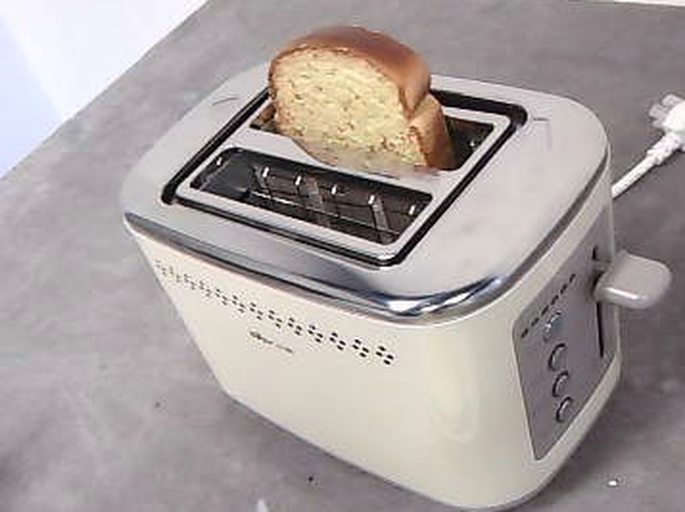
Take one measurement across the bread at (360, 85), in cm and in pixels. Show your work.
Physical span ~ 6.5 cm
Edges: (360, 29), (360, 167)
Apparent span = 167 - 29 = 138 px
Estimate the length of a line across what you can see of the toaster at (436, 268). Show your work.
Physical span ~ 28.2 cm
Edges: (168, 130), (618, 363)
Apparent span = sqrt((618 - 168)**2 + (363 - 130)**2) = 507 px
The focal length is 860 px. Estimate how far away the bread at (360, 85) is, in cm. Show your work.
Distance = focal length * physical span / apparent span = 860 * 6.5 / 138 = 40.5 cm
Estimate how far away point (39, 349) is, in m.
0.711
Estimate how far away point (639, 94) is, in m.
0.673
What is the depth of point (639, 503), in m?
0.464
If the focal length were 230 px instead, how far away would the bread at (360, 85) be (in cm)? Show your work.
Distance = focal length * physical span / apparent span = 230 * 6.5 / 138 = 10.8 cm
